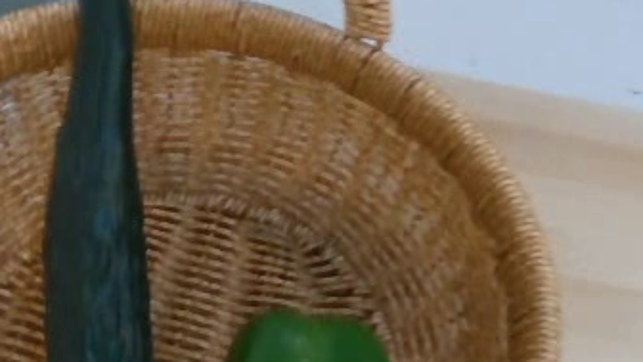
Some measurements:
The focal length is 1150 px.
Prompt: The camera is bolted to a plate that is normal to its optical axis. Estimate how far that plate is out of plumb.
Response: 54°

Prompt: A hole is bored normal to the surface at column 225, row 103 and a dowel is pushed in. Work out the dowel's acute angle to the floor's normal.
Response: 74°

